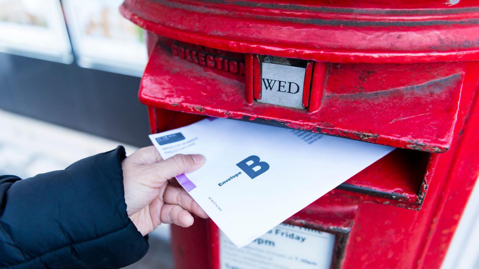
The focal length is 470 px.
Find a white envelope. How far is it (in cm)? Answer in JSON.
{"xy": [262, 171], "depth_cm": 46.5}
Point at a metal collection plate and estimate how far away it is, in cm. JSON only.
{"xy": [282, 85], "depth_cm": 41.2}
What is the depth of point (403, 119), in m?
0.40
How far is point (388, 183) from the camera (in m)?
0.45
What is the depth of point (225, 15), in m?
0.41
